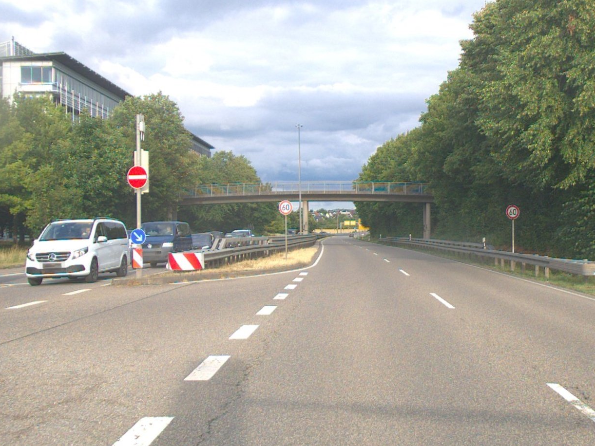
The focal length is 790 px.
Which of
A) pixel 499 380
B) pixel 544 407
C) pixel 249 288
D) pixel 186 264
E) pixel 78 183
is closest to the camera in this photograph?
pixel 544 407

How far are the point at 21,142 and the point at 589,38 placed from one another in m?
45.3

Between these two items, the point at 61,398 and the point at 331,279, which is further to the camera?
the point at 331,279

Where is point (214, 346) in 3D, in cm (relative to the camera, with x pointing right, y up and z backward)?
(-107, -152, -1033)

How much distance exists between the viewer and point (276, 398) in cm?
720

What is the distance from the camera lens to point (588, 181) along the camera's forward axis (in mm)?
27918

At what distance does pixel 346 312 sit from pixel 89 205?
5392 cm

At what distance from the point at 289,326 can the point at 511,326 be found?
354 centimetres

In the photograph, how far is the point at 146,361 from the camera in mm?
9313

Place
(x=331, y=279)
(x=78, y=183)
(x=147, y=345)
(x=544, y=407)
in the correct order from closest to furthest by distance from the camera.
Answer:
(x=544, y=407)
(x=147, y=345)
(x=331, y=279)
(x=78, y=183)

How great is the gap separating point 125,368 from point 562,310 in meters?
9.16

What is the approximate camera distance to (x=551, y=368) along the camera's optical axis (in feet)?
28.0

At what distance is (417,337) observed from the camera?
1111 cm

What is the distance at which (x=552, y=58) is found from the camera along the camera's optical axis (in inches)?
1025

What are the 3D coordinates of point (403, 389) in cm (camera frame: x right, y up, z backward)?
(102, -153, -754)

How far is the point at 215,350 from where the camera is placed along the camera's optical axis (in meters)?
10.0

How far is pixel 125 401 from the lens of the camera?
713 cm

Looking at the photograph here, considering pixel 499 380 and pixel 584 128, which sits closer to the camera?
pixel 499 380

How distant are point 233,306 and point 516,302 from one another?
6046mm

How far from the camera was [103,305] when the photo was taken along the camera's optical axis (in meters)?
15.9

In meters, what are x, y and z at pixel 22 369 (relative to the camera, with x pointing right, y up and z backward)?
(-2.98, -1.52, -8.90)

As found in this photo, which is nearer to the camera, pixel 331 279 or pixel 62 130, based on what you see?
pixel 331 279

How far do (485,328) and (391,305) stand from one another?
400cm
